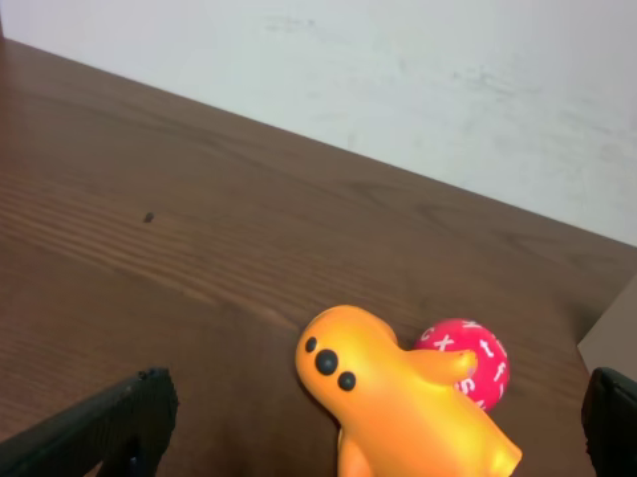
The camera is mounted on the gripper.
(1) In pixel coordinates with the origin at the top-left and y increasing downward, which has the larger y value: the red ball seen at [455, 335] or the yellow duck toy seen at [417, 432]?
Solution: the yellow duck toy
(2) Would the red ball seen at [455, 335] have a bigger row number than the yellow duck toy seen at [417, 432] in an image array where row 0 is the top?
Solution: no
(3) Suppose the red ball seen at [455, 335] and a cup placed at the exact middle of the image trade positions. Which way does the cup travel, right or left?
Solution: right
